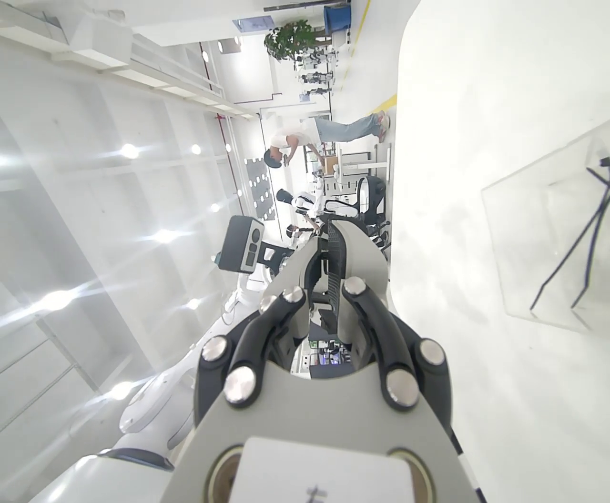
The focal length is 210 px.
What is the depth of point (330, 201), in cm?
324.8
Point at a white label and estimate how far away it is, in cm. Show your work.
Position in the image: (276, 470)
Opposite edges: (238, 470), (409, 470)
Apparent span = 409 − 238 = 171 px
True span ≈ 3.5 cm
Distance = focal length × true span ÷ apparent span = 210 × 3.5 ÷ 171 = 4.3 cm
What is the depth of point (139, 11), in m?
3.567
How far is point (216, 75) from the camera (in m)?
5.324
